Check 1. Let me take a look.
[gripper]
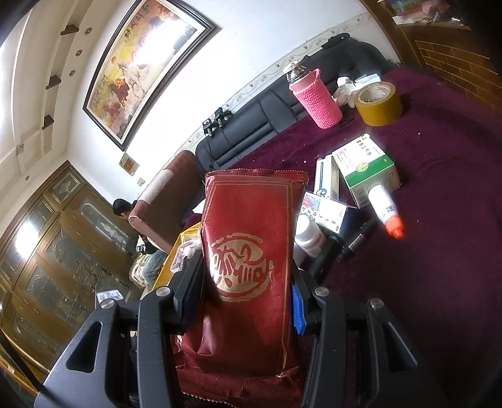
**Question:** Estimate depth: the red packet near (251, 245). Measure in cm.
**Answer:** 9.9 centimetres

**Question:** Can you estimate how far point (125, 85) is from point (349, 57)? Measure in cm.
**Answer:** 210.9 centimetres

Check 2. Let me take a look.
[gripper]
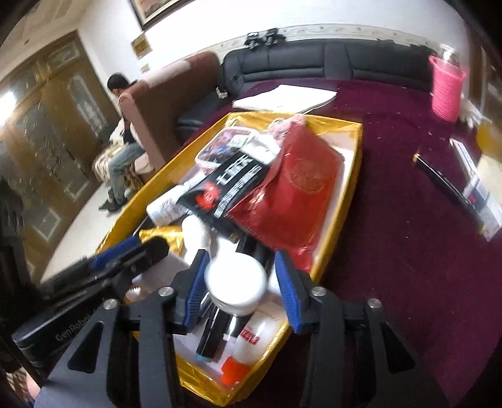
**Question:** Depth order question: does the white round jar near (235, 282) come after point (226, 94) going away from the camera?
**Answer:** nope

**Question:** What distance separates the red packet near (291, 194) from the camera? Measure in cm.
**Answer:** 15.3 centimetres

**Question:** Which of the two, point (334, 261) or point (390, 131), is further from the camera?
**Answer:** point (390, 131)

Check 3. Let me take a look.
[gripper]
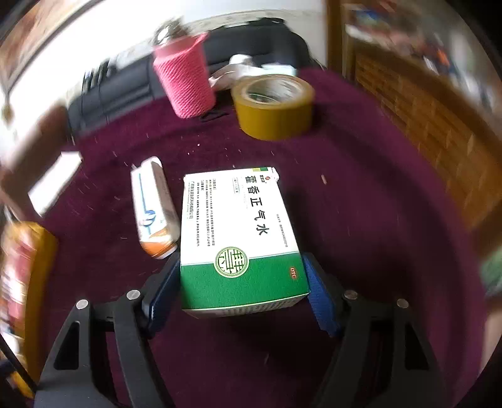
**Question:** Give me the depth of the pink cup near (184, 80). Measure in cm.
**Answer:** 24.2 centimetres

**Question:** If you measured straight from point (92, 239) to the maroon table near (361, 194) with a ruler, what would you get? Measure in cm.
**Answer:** 31.2 centimetres

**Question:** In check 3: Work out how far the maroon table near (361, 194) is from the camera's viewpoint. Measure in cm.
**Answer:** 16.4 centimetres

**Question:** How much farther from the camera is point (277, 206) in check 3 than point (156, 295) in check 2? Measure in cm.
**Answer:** 5.3 centimetres

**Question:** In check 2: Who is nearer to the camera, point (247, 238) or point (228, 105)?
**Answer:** point (247, 238)

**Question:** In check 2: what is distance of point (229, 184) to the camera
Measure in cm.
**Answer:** 18.3 centimetres

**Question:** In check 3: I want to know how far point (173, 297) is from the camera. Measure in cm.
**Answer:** 8.7 centimetres

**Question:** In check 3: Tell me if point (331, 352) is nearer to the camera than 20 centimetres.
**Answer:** yep

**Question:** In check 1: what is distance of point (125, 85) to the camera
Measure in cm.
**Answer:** 150.7 centimetres

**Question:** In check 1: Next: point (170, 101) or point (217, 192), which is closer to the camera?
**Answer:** point (217, 192)

